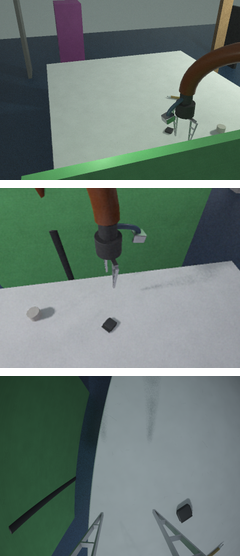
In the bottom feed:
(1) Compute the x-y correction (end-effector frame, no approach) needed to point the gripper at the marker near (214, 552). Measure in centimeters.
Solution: Needs 35.1 centimeters to the right and 25.0 centimeters down to point at the marker near (214, 552).
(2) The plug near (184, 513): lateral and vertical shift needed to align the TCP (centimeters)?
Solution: Move the gripper 12.5 centimeters to the right and 3.8 centimeters down.
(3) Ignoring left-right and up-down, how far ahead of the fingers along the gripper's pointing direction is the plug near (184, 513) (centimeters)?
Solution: Roughly 4.4 centimeters ahead of the tips.
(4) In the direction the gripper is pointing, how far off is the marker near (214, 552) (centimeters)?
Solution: Still 4.0 centimeters.
